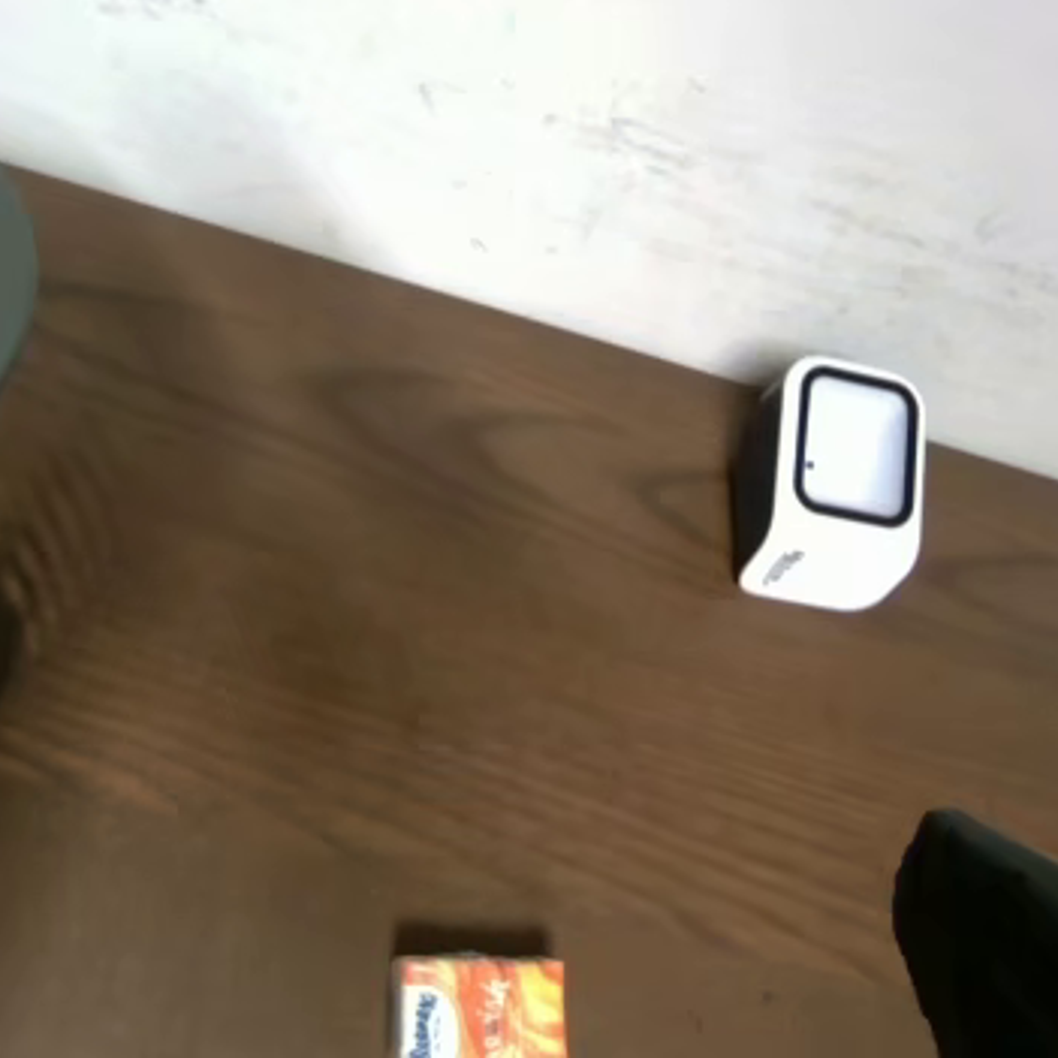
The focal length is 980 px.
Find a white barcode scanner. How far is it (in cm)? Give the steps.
Location: (836, 429)
Opposite edges: (816, 604), (843, 362)
Size in the image = √((843 - 816)² + (604 - 362)²) = 244 px
Actual size ≈ 13.8 cm
Distance from the camera = focal length · actual size / size in the image = 980 · 13.8 / 244 = 55.4 cm
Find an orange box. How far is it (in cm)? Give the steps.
Location: (483, 1008)
Opposite edges: (399, 1006), (562, 1006)
Size in the image = 562 - 399 = 163 px
Actual size ≈ 6.9 cm
Distance from the camera = focal length · actual size / size in the image = 980 · 6.9 / 163 = 41.5 cm
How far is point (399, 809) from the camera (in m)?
0.468
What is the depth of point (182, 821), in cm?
44.6
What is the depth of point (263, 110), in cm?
54.8
